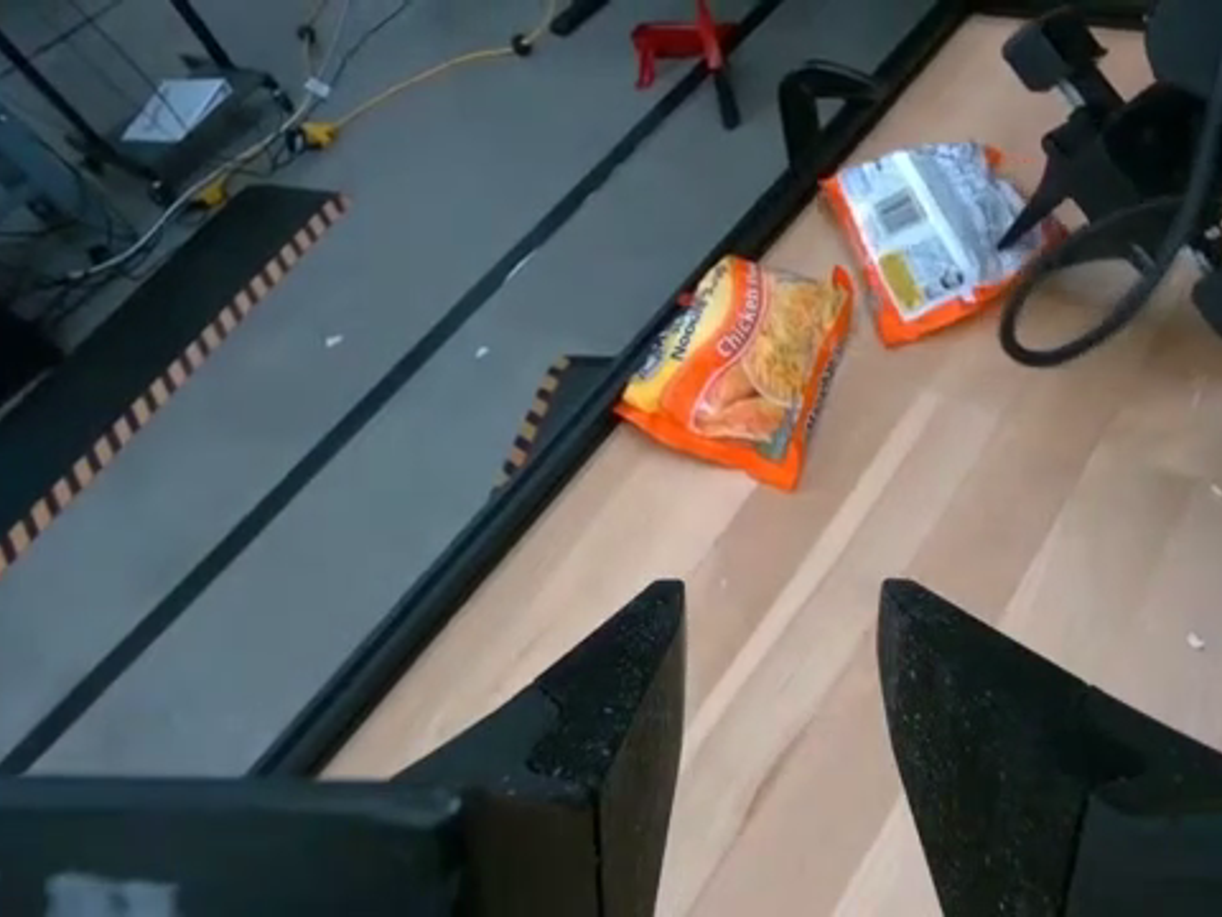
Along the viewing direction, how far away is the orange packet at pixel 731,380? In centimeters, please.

about 44.8 centimeters

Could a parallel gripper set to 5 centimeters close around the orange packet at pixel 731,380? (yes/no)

no

